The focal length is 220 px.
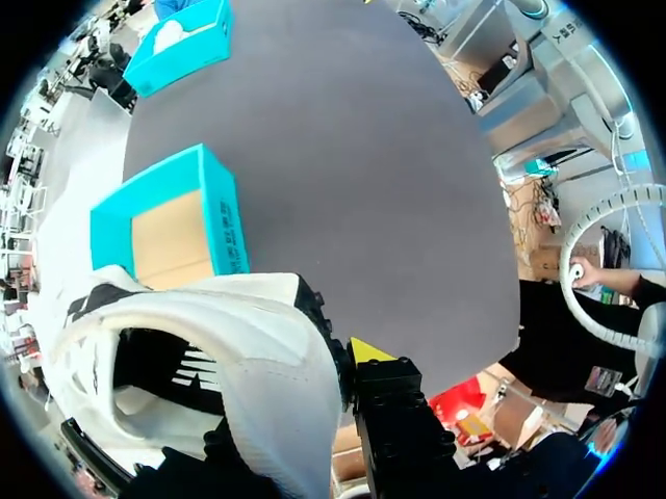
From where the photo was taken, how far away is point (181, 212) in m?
0.364

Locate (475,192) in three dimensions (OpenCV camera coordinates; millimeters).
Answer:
(345, -148, 430)

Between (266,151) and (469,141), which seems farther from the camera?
(469,141)

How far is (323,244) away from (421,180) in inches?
9.80

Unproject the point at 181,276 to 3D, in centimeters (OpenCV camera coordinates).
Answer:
(-29.6, 4.2, 36.3)

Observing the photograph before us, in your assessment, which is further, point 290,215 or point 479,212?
point 479,212

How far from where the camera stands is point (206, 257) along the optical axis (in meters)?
0.369

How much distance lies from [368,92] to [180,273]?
1.889 feet

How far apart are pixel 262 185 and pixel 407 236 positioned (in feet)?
0.969

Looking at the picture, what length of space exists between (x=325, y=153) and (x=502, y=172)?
3.131 feet

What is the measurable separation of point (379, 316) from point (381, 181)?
0.264 meters

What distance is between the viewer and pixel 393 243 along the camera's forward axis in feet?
1.343

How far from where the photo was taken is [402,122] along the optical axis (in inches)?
16.37

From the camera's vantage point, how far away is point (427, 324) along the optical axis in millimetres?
415

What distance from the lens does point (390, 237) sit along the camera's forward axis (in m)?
0.409

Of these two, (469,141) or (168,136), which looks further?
(469,141)

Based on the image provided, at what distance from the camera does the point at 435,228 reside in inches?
16.46

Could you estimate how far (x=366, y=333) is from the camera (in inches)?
15.87

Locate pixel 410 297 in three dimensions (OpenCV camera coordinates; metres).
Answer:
(0.158, 0.086, 0.412)

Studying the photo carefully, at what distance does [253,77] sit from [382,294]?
0.590 meters

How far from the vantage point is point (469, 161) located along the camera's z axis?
431 millimetres
